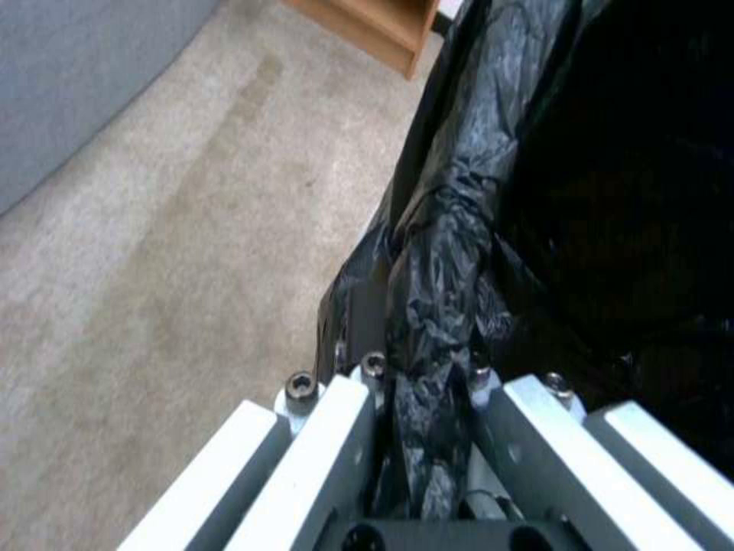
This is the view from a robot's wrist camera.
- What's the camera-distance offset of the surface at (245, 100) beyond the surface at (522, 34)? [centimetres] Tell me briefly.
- by 55.8cm
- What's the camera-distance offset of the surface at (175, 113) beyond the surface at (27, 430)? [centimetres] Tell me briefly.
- by 25.6cm
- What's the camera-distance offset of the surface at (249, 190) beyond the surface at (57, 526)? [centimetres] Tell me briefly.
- by 26.1cm
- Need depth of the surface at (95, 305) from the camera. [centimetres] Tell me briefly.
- Roughly 41.5cm.
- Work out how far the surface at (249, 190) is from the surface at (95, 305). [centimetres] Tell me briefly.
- About 24.0cm apart.
